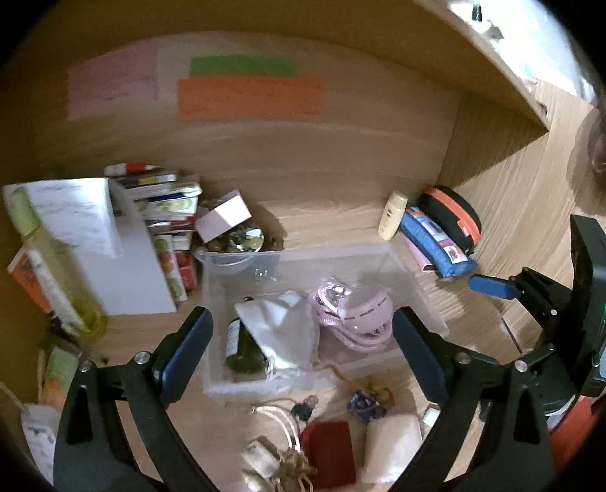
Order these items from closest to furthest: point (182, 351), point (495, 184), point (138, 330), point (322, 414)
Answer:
1. point (182, 351)
2. point (322, 414)
3. point (138, 330)
4. point (495, 184)

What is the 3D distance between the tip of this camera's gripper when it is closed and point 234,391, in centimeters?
10.3

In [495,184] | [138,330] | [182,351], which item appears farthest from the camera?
[495,184]

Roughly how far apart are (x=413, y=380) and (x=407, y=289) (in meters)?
0.12

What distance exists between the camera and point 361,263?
340mm

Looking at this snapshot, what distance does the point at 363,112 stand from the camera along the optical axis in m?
0.32

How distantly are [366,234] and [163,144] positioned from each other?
1.335 ft

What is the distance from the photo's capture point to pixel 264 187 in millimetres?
348

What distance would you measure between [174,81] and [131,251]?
207 mm

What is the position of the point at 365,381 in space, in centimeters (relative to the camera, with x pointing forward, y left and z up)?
(23.7, -7.3, -16.0)

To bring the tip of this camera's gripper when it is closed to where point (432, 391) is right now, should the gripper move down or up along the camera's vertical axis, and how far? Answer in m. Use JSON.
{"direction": "down", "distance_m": 0.017}

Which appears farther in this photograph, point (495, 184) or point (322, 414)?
point (495, 184)

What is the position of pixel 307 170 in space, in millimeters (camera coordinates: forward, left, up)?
(359, -7, 122)

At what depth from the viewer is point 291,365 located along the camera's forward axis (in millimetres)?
197

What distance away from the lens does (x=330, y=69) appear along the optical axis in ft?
0.85

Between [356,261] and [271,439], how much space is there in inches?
10.23

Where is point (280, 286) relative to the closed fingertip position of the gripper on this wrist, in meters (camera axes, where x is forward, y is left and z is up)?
(0.195, 0.032, -0.022)

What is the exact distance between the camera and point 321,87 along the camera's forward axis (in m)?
0.28

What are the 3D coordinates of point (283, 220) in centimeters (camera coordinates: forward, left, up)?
(40.2, 3.5, 4.5)

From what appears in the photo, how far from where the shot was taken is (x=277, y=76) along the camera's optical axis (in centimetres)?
24.4

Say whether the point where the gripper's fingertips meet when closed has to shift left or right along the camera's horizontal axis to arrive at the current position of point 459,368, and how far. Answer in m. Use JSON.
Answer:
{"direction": "right", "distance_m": 0.053}

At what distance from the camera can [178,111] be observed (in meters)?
0.22

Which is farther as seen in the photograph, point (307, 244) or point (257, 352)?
point (307, 244)

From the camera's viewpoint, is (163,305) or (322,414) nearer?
(322,414)

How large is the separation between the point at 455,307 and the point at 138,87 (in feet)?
1.92

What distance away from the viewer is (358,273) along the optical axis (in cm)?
36.0

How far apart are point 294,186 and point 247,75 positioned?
0.19 meters
